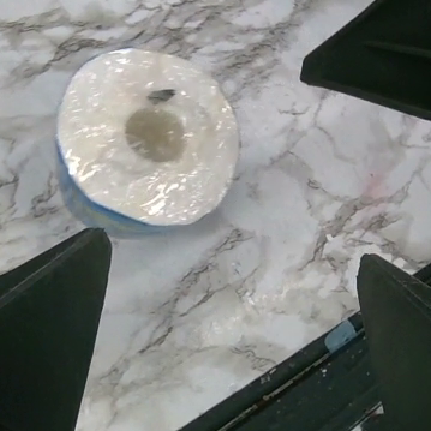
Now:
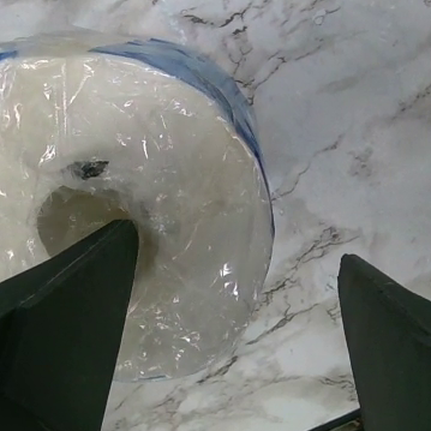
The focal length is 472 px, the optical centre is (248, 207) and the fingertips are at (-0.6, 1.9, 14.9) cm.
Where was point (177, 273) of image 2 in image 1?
[196, 158]
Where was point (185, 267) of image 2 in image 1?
[200, 157]
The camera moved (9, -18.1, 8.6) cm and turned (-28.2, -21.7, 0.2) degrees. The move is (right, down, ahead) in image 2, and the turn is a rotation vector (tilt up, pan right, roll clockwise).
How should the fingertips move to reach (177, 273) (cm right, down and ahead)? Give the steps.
In image 1: (196, 158)
Lens distortion: small
Corrected for the turn = (196, 158) rotated by (28.2, 21.7, -0.2) degrees = (390, -123)
Disparity in y = -123 - 273 = -396 px
Pixels from centre = -123 - 207 = -330 px
Depth = (focal length * move down - pixels from centre * move ahead) / disparity = (472 * (-18.1) - (-330) * 8.6) / (-396) = (-8543.2 - (-2838)) / (-396) = -5705.2 / (-396) = 14.4 cm
Right of the camera = (x - centre x) * depth / focal length = (177 - 248) * 14.4 / 472 = -2.2 cm
Down from the camera = (y - centre y) * depth / focal length = (273 - 207) * 14.4 / 472 = 2.0 cm
Offset = (right, down, depth) - fingertips = (-2.2, 2.0, 14.4) - (-0.6, 1.9, 14.9) = (-1.6, 0.1, -0.5) cm
Is that point where the fingertips would close? yes
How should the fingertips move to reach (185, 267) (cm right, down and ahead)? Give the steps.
In image 1: (200, 157)
Lens distortion: small
Corrected for the turn = (200, 157) rotated by (28.2, 21.7, -0.2) degrees = (395, -126)
Disparity in y = -126 - 267 = -393 px
Pixels from centre = -126 - 207 = -333 px
Depth = (focal length * move down - pixels from centre * move ahead) / disparity = (472 * (-18.1) - (-333) * 8.6) / (-393) = (-8543.2 - (-2863.8)) / (-393) = -5679.4 / (-393) = 14.5 cm
Right of the camera = (x - centre x) * depth / focal length = (185 - 248) * 14.5 / 472 = -1.9 cm
Down from the camera = (y - centre y) * depth / focal length = (267 - 207) * 14.5 / 472 = 1.8 cm
Offset = (right, down, depth) - fingertips = (-1.9, 1.8, 14.5) - (-0.6, 1.9, 14.9) = (-1.3, -0.1, -0.4) cm
Is that point where the fingertips would close? yes
